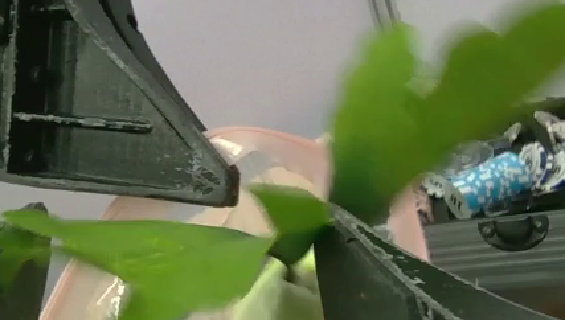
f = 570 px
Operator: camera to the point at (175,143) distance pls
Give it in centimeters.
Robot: 17.7 cm
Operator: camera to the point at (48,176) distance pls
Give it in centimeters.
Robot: 18.9 cm
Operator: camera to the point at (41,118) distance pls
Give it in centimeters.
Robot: 18.8 cm
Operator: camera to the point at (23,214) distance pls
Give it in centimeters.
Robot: 12.6 cm
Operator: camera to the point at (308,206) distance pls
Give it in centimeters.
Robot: 14.3 cm
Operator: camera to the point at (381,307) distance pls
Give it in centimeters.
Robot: 10.3 cm
